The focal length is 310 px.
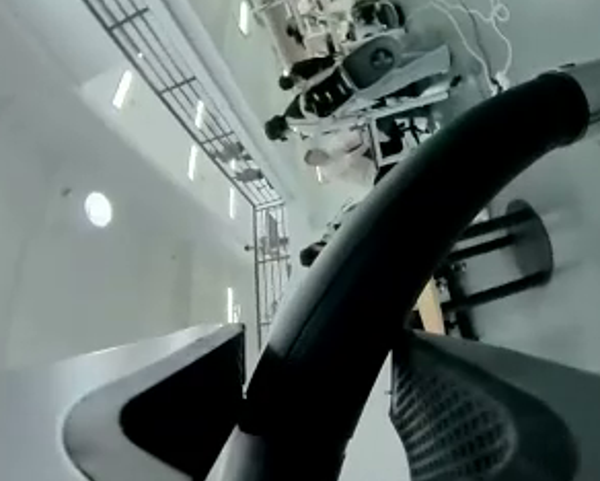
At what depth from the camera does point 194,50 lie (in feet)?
12.094

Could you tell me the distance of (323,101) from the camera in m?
2.213

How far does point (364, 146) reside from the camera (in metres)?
3.234

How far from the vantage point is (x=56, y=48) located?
3.481m

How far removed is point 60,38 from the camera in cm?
334.7

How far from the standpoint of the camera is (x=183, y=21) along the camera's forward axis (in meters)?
3.337

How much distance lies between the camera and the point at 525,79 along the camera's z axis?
119.9cm
